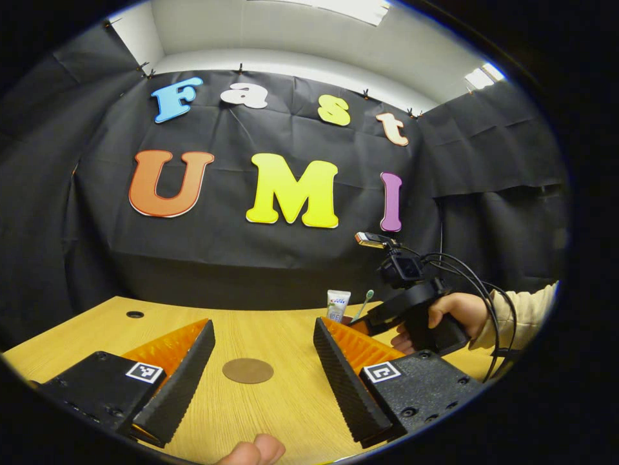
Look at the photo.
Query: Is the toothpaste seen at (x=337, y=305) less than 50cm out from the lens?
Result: yes
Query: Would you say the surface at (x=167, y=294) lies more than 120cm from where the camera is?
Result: no
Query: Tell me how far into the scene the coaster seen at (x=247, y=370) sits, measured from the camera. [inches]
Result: 10.6in
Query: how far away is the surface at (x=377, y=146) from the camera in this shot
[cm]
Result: 90.8cm
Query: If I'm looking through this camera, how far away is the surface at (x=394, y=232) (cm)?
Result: 85.0cm
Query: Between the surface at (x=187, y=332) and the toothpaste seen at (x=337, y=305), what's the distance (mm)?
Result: 317mm
